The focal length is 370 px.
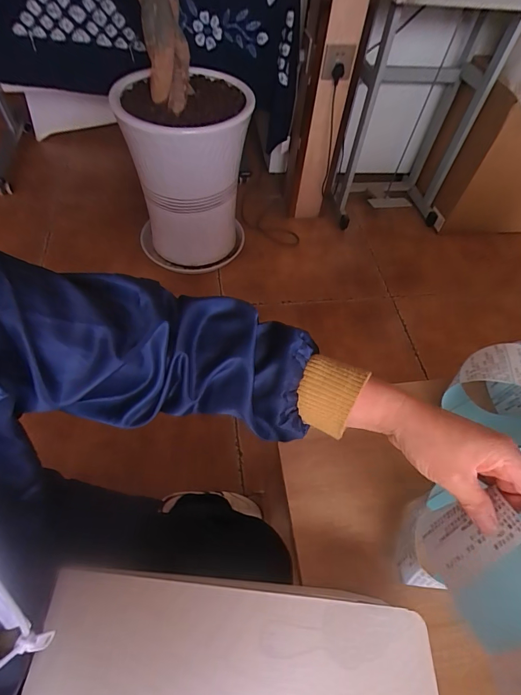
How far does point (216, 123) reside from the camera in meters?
0.92

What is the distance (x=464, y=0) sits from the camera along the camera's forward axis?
95.8 centimetres

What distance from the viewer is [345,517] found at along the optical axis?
1.514ft

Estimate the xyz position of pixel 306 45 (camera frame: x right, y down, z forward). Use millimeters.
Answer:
(138, -898, 1097)

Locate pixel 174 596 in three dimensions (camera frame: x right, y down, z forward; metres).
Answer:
(-0.083, 0.240, 0.355)

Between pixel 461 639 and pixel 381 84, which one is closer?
pixel 461 639

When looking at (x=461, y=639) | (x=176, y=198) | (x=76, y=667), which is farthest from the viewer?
(x=176, y=198)

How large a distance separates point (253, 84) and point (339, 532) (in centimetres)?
140.1

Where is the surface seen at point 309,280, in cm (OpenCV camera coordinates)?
(17.7, -24.3, 132.5)

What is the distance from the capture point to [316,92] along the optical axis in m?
1.20

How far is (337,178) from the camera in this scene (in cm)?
166.3

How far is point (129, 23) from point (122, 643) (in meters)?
1.35

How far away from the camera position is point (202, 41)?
113.5 centimetres

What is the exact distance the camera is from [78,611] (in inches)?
13.31

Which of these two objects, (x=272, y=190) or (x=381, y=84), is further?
(x=272, y=190)

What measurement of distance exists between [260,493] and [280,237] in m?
0.98

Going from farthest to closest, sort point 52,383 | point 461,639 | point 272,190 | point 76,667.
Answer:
1. point 272,190
2. point 461,639
3. point 76,667
4. point 52,383

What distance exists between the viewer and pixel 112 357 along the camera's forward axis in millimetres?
260

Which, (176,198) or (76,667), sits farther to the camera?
(176,198)

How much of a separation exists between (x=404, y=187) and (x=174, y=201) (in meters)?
1.13

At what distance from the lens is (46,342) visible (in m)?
0.23

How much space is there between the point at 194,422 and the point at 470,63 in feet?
5.02

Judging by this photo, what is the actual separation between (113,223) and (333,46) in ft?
3.38
